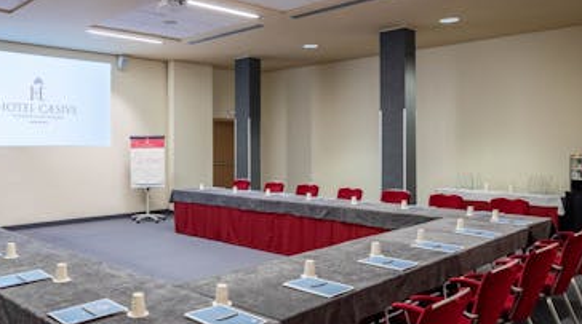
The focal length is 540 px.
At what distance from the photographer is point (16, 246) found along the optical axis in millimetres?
3587

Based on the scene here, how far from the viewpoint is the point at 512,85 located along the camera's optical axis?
9.26 m

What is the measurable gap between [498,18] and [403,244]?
4973 millimetres

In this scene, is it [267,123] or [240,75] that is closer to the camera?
[240,75]

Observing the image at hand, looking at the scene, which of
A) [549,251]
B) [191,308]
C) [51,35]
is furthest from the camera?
[51,35]

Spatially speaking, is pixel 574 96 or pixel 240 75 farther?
pixel 240 75

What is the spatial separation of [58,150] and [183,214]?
8.77 ft

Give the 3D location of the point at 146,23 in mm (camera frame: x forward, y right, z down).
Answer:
(7561, -2037, -1944)

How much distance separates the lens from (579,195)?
782 centimetres

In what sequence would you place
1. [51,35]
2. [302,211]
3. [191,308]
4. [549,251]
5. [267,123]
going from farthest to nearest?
[267,123] → [51,35] → [302,211] → [549,251] → [191,308]

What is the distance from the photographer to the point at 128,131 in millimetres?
10278

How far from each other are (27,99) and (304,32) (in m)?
4.64

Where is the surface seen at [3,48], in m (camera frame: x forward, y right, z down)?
(8.44, -4.66, -1.86)

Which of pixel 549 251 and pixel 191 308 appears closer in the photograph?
pixel 191 308

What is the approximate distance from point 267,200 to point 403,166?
7.15 ft

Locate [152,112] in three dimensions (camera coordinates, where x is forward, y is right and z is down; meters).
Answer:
(10.70, -2.78, -0.99)

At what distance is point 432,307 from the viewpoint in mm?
2151

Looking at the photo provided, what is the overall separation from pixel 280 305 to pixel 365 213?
3.76 metres

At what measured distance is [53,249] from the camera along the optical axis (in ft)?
11.7

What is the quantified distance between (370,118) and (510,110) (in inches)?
101

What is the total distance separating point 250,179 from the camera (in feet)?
34.5

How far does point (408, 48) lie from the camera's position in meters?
8.25

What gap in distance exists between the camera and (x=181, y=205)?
27.9ft
